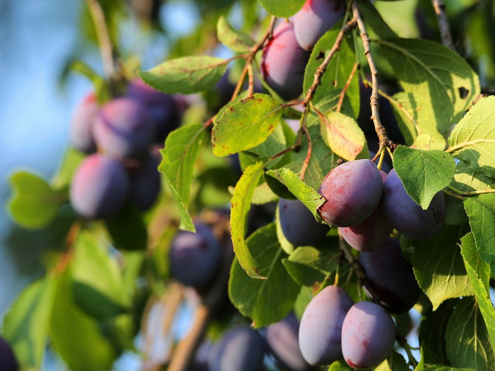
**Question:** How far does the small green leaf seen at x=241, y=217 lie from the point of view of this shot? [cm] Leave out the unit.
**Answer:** 62.9

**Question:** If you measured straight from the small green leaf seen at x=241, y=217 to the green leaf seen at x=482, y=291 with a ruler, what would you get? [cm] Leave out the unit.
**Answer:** 15.0

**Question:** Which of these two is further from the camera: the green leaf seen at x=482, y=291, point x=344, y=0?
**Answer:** point x=344, y=0

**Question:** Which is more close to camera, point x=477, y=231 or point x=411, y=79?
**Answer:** point x=477, y=231

